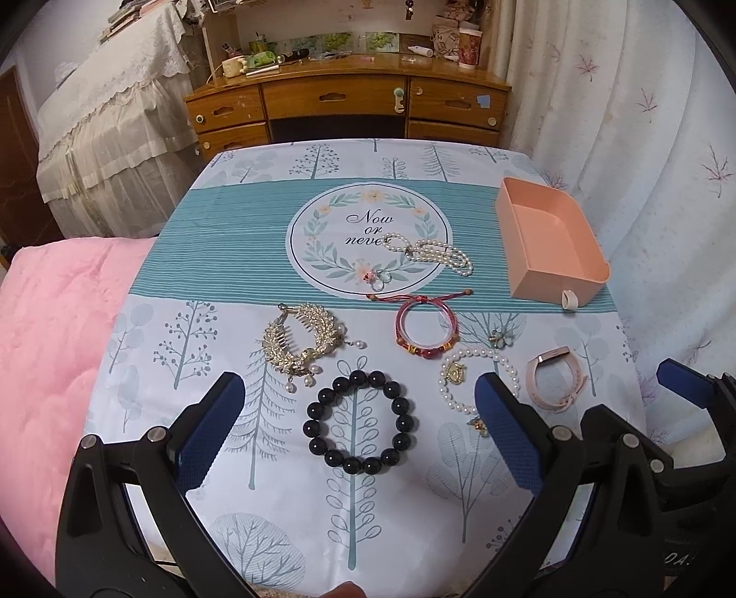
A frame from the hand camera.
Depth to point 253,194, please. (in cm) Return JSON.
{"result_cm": 40.4}

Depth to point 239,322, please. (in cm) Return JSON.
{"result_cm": 27.5}

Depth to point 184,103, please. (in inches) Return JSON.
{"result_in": 33.2}

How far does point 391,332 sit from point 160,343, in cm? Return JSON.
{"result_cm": 26.0}

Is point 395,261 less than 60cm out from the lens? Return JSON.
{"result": true}

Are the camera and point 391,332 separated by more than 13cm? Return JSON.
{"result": true}

